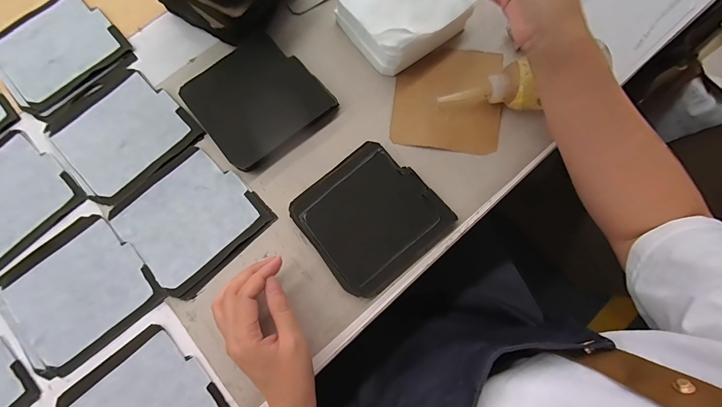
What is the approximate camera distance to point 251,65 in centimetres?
39.7

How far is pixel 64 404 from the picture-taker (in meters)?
0.335

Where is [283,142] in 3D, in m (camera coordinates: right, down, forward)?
(-0.091, -0.072, 0.385)

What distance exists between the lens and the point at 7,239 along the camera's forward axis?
0.360 metres

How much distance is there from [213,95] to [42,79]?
0.211 meters

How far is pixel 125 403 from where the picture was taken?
1.090ft

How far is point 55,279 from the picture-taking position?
0.353 m

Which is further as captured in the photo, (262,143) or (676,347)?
(262,143)

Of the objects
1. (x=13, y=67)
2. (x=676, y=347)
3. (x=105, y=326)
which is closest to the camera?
(x=676, y=347)

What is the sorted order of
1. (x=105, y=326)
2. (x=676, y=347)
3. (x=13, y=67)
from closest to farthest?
(x=676, y=347) → (x=105, y=326) → (x=13, y=67)

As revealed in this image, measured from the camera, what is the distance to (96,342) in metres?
0.346

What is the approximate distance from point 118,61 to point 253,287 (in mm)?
339

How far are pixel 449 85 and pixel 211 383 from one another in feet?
1.390

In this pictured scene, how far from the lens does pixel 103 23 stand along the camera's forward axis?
41.2 centimetres

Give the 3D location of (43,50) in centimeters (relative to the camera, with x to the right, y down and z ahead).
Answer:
(-38.3, -18.4, 39.7)

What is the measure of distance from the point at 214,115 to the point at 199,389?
29.0 cm

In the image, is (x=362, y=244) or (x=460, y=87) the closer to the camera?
(x=362, y=244)

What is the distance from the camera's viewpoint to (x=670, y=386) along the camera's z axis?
209 millimetres

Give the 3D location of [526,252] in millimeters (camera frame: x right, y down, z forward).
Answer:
(593, 176, 1180)

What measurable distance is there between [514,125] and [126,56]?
1.573 ft

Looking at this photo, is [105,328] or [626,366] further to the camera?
[105,328]

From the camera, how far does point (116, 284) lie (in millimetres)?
356

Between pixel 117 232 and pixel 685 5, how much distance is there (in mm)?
745
